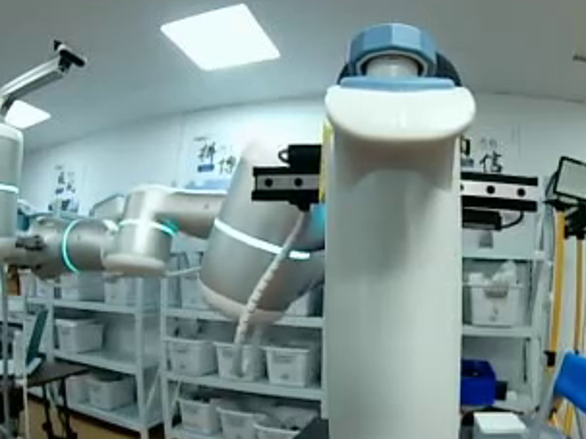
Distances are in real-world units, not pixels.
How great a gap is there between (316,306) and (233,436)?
0.985 meters

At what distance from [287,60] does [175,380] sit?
2.332 m

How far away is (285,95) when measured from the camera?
10.574 feet

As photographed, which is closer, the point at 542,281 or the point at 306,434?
the point at 306,434

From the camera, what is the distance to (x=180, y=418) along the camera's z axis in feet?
8.906

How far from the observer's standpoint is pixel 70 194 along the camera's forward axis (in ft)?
12.967

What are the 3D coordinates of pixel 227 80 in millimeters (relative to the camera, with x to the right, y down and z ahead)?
(-544, -1075, 3015)

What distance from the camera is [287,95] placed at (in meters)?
3.217

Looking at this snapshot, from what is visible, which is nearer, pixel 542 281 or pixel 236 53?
pixel 542 281

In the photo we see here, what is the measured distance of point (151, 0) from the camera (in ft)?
6.680

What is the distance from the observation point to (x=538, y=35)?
6.263 feet

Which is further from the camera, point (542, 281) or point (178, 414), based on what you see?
point (178, 414)

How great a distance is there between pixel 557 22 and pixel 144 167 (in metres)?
3.374

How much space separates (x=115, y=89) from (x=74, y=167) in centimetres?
134.0

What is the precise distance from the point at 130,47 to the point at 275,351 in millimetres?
2252

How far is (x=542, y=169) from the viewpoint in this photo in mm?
2450

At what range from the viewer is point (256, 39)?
241.7 centimetres

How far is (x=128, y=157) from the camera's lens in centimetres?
370.5

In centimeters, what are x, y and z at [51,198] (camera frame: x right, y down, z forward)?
(-278.9, -37.8, 408.5)

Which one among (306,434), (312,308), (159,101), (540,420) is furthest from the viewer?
(159,101)

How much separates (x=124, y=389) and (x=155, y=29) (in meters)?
2.612

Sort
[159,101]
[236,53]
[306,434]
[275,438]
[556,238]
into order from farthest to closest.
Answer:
[159,101]
[236,53]
[275,438]
[556,238]
[306,434]

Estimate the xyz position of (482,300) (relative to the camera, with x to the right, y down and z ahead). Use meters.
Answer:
(0.965, 0.402, 1.899)
